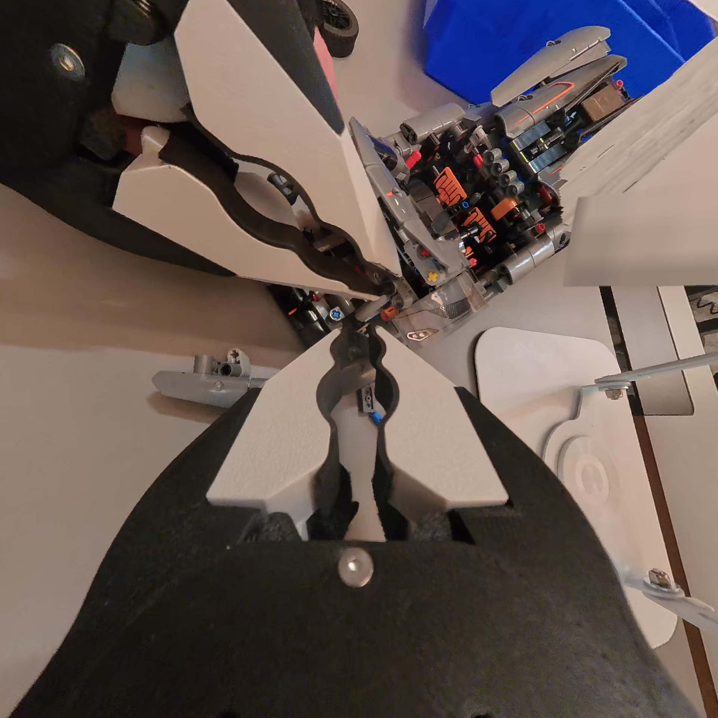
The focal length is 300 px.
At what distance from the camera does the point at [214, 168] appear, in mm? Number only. 100
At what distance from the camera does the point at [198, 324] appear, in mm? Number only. 154
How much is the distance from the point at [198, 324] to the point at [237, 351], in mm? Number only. 25
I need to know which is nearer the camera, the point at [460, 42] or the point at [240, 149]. point at [240, 149]
